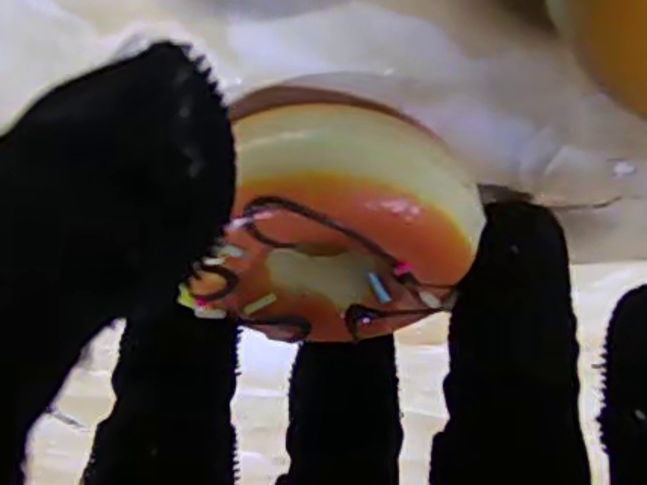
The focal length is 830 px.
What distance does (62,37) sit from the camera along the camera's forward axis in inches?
4.40

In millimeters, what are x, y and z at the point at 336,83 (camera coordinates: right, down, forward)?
(2, -22, 115)

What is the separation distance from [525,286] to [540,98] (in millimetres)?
29

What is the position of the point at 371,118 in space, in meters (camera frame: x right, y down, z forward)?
(0.007, -0.017, 0.117)

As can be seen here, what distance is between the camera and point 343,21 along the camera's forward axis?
0.346 ft

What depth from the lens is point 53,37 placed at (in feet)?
0.37

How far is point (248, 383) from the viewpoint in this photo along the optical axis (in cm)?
22.4

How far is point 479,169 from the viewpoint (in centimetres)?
12.9

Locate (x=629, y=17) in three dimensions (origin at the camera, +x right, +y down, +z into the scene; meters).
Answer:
(0.028, -0.020, 0.078)

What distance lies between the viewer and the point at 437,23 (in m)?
0.10

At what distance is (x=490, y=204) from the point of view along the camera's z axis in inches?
5.20

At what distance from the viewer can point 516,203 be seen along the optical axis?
0.428 ft

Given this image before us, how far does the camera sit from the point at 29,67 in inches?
4.64
